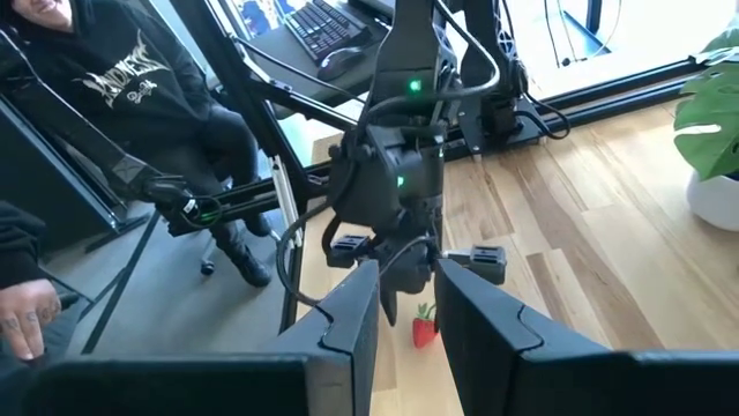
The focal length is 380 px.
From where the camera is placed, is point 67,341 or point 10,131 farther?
point 10,131

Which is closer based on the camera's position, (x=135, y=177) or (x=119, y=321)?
(x=135, y=177)

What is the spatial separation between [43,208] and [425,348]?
2705mm

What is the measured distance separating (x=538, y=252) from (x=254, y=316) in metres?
1.362

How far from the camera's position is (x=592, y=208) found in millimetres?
491

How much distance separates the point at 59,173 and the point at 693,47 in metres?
2.787

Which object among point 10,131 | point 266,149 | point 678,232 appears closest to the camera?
point 678,232

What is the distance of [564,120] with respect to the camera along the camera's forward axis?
1.972ft

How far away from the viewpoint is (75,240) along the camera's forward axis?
236.8cm

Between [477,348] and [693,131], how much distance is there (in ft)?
1.282

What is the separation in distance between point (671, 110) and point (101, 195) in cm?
283.8

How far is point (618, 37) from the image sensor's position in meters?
2.202

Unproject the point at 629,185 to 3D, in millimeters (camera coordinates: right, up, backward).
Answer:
(340, 30, -498)

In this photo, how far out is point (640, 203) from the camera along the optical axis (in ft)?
1.553

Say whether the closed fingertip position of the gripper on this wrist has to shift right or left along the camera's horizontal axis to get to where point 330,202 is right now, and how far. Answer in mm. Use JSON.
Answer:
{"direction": "left", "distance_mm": 48}

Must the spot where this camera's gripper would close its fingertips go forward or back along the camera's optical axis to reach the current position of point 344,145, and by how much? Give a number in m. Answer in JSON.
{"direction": "forward", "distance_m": 0.186}

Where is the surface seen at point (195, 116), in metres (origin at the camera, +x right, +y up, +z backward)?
(-0.585, 0.296, -1.199)

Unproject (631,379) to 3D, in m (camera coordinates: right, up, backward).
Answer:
(0.025, -0.017, -0.036)

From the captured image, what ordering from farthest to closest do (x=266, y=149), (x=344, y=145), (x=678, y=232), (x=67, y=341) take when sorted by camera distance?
(x=67, y=341) → (x=266, y=149) → (x=678, y=232) → (x=344, y=145)

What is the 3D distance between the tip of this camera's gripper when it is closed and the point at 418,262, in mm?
208

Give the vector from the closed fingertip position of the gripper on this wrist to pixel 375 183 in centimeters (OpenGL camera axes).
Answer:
(-1.1, 3.7, -17.8)

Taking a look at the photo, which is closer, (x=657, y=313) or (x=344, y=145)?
(x=344, y=145)

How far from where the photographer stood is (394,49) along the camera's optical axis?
335mm

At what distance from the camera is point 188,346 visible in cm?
155.0

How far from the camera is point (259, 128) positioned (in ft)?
1.892

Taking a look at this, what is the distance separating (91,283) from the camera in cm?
205.7
